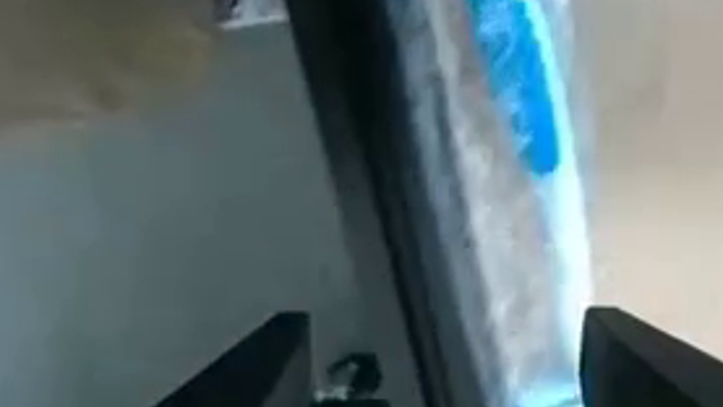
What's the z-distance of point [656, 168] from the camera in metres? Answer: 0.13 m
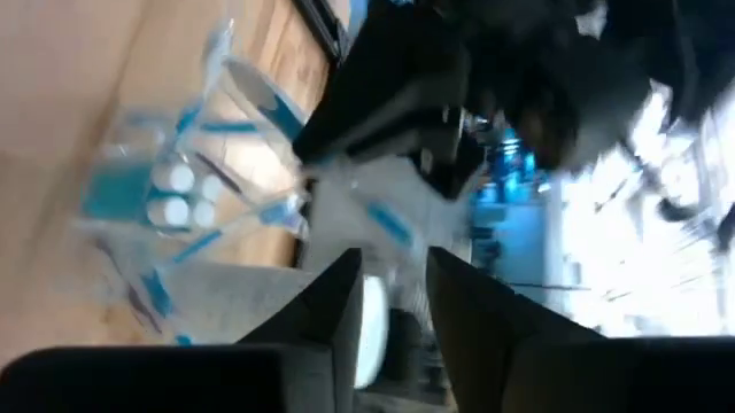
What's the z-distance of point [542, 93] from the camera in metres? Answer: 0.17 m
